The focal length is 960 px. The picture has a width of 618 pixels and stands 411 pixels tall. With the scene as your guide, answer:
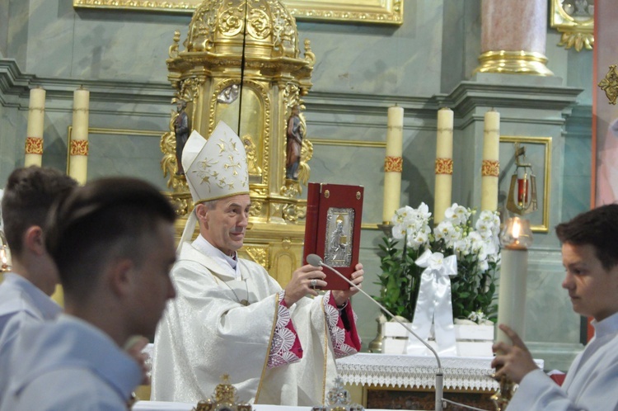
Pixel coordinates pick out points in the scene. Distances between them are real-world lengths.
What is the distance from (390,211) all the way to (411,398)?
1788 millimetres

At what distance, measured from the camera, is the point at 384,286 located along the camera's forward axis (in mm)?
6773

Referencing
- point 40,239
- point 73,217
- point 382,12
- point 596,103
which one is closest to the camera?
point 73,217

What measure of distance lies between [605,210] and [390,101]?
5431mm

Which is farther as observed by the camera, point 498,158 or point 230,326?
point 498,158

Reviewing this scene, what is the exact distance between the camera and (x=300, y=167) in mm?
6668

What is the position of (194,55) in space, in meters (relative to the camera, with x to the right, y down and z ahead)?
(-0.78, -1.02, 6.53)

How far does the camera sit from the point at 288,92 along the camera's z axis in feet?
21.8

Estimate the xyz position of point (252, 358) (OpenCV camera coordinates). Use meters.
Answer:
(-0.25, 0.68, 4.26)

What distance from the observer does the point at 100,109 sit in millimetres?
8258

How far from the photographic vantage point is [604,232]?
299 cm

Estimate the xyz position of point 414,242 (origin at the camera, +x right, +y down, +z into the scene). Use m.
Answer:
(0.71, 0.25, 6.50)

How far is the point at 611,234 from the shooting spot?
298 centimetres

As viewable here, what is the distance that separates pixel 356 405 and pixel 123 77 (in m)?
5.48

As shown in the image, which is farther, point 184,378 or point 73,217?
point 184,378

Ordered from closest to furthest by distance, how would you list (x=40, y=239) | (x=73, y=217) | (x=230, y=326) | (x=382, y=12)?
(x=73, y=217) → (x=40, y=239) → (x=230, y=326) → (x=382, y=12)

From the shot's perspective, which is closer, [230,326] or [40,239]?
[40,239]

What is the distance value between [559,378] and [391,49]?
4933 millimetres

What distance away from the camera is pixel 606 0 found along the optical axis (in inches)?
256

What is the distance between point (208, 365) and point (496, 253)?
113 inches

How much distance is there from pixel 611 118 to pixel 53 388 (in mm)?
5712

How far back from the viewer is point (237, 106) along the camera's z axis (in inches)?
260

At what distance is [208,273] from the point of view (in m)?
4.55
